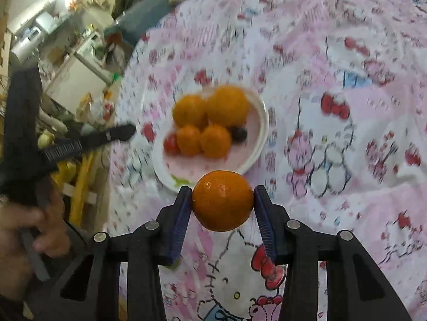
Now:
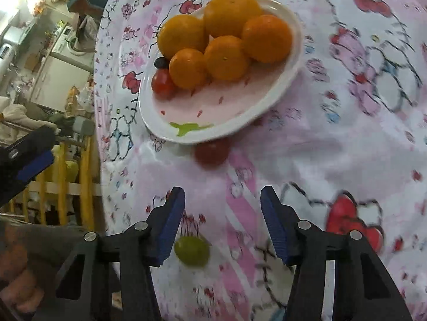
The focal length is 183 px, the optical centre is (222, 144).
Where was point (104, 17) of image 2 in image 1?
[133, 57]
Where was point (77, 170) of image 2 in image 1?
[74, 172]
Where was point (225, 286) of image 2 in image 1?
[185, 285]
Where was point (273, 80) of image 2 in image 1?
[240, 164]
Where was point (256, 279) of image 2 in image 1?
[205, 284]
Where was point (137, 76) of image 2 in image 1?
[153, 129]
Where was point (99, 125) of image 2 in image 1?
[114, 152]
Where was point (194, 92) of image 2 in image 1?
[190, 156]
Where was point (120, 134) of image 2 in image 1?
[133, 168]
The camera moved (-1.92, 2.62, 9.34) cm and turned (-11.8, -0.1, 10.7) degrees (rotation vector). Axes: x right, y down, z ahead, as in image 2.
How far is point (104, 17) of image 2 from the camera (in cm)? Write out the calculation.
Match in image 1: (133, 57)
Lens distortion: too large to triangulate
Depth ≈ 29.2 cm
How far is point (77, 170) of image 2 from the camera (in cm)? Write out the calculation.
Match in image 1: (74, 172)
Lens distortion: too large to triangulate
Depth ≈ 131.3 cm
